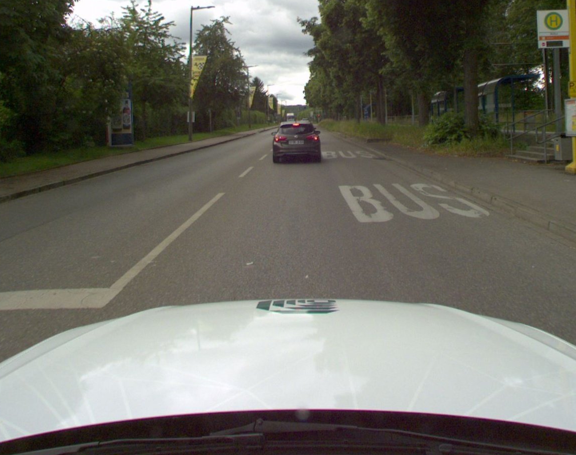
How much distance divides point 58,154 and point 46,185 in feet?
30.3

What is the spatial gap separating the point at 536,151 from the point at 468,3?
6218 millimetres

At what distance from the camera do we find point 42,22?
14.5 meters

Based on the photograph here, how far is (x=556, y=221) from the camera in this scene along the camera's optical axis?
6.46m

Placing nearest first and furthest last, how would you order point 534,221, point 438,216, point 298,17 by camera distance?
point 534,221
point 438,216
point 298,17

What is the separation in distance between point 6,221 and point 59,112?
14.2m

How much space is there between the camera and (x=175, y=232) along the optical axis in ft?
23.0

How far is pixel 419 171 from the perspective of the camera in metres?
13.7

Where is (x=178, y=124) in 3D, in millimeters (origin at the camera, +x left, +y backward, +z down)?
(11017, -47251, -10095)

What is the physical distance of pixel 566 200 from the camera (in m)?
7.93

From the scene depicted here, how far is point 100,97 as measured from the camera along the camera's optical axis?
73.1 feet

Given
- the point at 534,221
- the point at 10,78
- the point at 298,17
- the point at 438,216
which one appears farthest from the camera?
the point at 298,17

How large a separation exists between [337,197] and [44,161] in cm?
1419

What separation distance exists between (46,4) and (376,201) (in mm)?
10113

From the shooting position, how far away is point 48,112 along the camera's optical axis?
2108 cm

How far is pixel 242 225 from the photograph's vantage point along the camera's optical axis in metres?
7.47

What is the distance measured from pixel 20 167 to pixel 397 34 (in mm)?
14543

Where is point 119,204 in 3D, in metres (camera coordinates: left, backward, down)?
(3.38, -9.82, -0.48)

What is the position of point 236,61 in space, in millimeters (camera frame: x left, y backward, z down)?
(5946, -52328, -18350)

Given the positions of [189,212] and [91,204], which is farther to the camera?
[91,204]

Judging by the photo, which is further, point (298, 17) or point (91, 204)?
point (298, 17)

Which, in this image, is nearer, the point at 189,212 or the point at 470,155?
the point at 189,212

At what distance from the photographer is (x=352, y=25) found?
1024 inches
